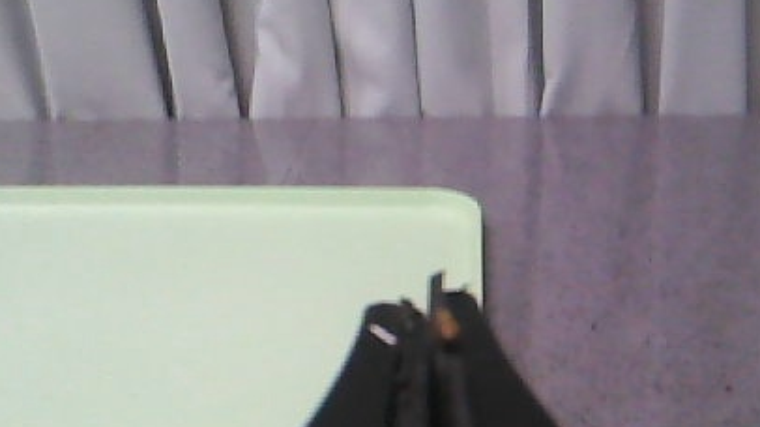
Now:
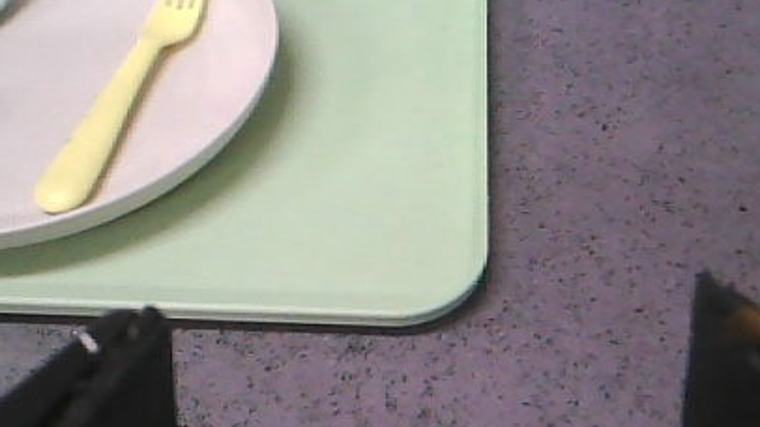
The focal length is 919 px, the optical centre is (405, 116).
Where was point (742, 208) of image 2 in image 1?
[730, 384]
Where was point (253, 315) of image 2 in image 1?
out of view
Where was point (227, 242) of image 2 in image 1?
[232, 410]
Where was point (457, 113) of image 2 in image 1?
hidden
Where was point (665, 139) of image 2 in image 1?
[652, 333]
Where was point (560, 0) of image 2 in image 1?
[550, 235]
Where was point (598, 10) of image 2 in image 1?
[584, 241]
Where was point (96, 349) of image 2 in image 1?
on the gripper
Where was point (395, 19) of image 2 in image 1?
[398, 247]
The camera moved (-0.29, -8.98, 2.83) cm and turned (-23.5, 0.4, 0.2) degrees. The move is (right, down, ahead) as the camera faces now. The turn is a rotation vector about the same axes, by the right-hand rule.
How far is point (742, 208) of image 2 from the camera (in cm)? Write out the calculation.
Match in image 1: (730, 384)
Lens distortion: small
Corrected for the turn = (730, 384) rotated by (23.5, -0.4, -0.2) degrees = (713, -2)
Disparity in y = -2 - 208 = -210 px
Pixels from centre = -2 - 116 = -118 px
Depth = (focal length · move down - pixels from centre · move ahead) / disparity = (919 · (-8.98) - (-118) · 2.83) / (-210) = (-8252.62 - (-333.94)) / (-210) = -7918.68 / (-210) = 37.7 cm
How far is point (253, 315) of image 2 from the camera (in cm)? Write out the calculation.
Match in image 1: out of view, so can't triangulate
Depth ≈ 32.6 cm
